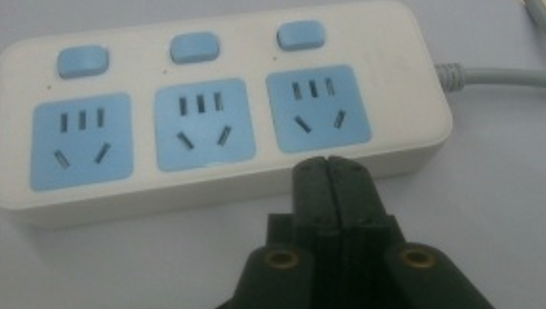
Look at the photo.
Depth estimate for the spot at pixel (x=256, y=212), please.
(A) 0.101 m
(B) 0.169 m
B
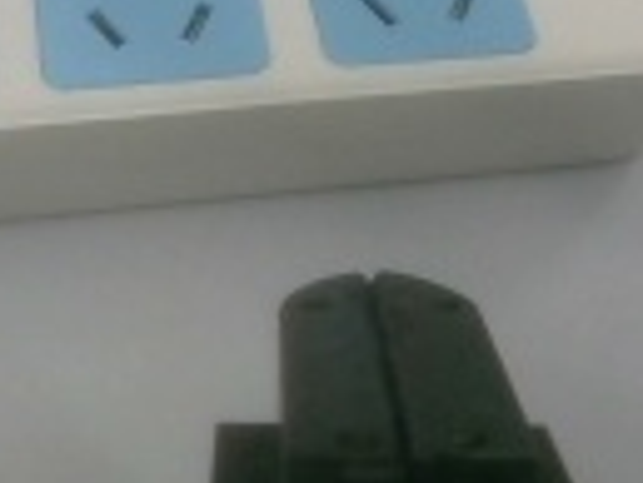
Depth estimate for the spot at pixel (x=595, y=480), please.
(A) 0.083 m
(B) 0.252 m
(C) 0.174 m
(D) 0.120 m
C
